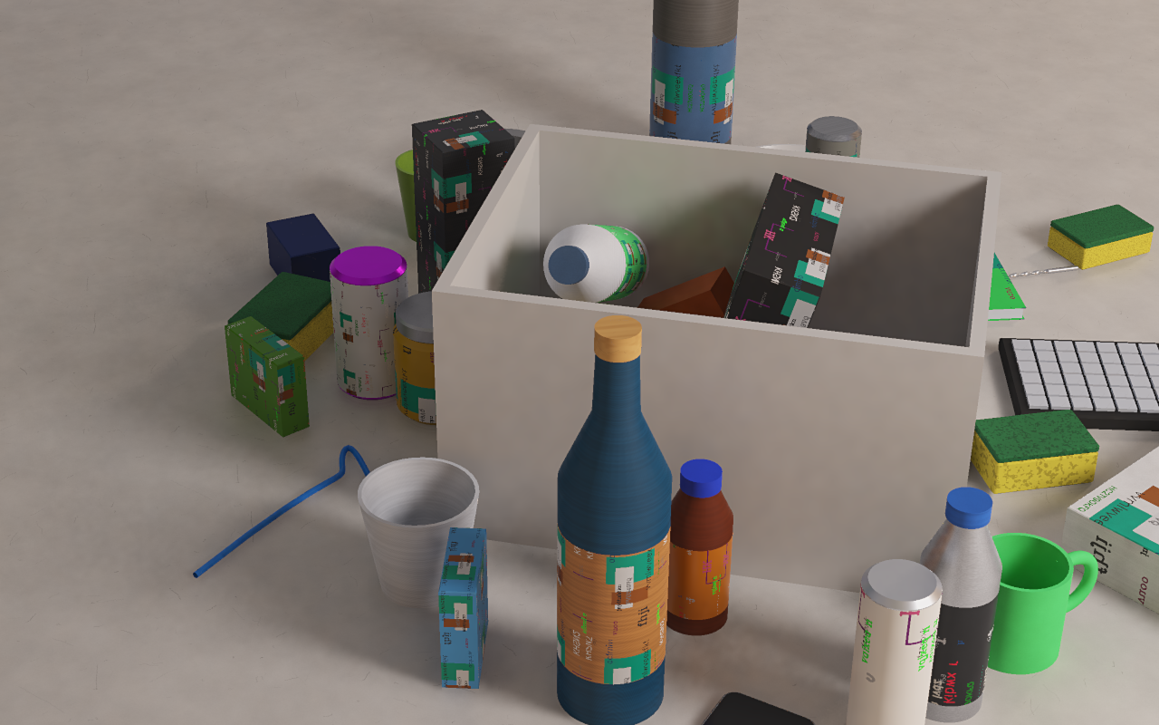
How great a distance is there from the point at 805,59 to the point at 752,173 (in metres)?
0.763

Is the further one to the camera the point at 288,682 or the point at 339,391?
the point at 339,391

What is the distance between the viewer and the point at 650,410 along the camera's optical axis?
1448mm

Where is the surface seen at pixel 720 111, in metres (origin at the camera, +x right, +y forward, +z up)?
(0.147, 2.050, 0.262)

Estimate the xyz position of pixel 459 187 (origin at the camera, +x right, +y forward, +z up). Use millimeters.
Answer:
(-107, 1743, 156)

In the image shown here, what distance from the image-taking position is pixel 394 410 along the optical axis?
170.3cm

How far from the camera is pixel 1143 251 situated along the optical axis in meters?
1.953

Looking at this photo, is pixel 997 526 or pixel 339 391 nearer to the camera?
pixel 997 526

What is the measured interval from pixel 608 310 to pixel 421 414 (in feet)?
1.026

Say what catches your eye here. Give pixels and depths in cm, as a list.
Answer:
- box [787,256]: 151.8 cm

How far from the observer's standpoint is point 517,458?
1.497 m

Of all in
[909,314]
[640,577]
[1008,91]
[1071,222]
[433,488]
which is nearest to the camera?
[640,577]

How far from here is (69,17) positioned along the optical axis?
246.9 centimetres

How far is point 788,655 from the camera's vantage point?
1428 mm

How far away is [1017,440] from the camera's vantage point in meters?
1.603

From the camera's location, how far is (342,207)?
2.029m

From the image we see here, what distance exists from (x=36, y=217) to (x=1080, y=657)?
3.763 feet

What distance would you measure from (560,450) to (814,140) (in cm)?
54.2
